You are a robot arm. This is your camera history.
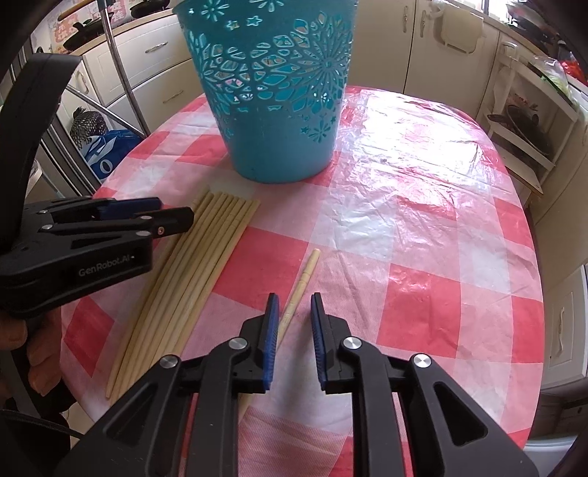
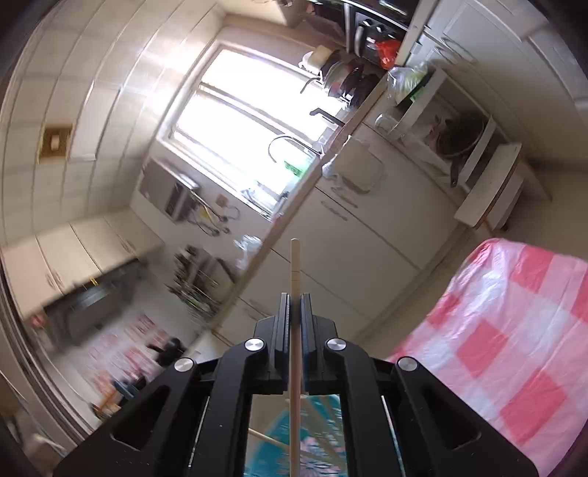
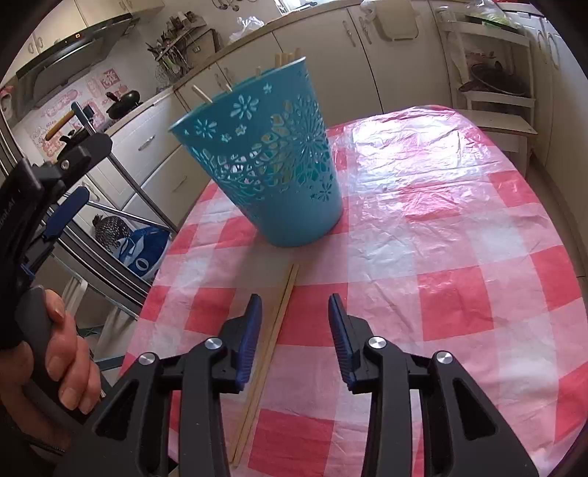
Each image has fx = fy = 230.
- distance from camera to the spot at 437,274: 151 mm
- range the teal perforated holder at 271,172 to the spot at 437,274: 150 mm
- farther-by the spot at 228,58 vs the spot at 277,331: 670 mm
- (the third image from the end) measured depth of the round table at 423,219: 159 mm
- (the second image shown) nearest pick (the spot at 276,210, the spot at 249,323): the spot at 249,323
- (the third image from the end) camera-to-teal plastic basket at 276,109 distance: 123 mm
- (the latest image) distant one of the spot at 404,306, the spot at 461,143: the spot at 461,143
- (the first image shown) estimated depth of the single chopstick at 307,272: 142 mm
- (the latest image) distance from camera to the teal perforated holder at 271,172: 159 mm
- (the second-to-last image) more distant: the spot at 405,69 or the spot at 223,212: the spot at 223,212
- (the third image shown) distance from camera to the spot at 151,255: 678 mm
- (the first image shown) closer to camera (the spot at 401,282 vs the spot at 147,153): the spot at 401,282
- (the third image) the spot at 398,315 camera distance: 148 mm
